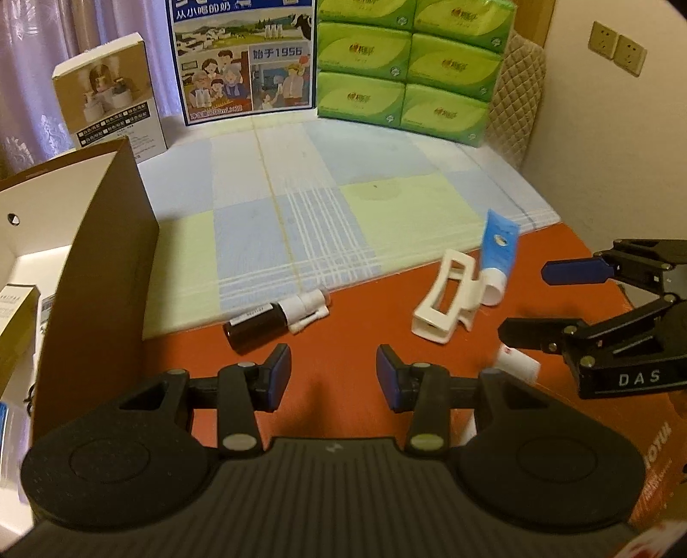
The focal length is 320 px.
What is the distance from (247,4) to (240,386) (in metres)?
0.490

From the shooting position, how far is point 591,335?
110 mm

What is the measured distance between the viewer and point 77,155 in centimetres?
21.5

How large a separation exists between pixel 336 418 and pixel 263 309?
100 mm

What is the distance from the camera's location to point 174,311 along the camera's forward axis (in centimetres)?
25.6

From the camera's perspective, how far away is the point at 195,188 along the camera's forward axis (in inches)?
14.08

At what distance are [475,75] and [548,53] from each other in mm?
588

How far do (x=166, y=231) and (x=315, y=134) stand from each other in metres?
0.258

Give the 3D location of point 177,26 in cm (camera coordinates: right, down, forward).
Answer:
(-22.8, -35.8, 31.9)

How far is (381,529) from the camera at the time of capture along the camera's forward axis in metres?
0.039

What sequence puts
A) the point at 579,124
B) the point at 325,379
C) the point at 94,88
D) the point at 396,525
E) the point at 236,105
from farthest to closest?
the point at 579,124 > the point at 236,105 > the point at 94,88 > the point at 325,379 > the point at 396,525

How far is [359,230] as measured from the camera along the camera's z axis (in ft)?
1.065

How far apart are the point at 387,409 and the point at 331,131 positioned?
0.392 metres

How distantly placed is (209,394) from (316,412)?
14.3 cm

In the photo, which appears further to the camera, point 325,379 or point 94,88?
point 94,88

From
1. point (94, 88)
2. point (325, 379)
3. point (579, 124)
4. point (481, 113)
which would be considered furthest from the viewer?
point (579, 124)

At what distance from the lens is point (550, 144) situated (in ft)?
2.392

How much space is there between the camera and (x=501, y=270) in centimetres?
27.2

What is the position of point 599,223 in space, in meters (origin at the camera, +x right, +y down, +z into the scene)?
(0.738, -0.136, 0.659)

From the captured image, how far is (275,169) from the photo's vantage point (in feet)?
1.263

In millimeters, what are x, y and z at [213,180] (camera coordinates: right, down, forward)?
(-151, -114, 367)

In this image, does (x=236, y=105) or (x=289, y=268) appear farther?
(x=236, y=105)

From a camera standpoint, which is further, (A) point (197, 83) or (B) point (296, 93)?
(B) point (296, 93)
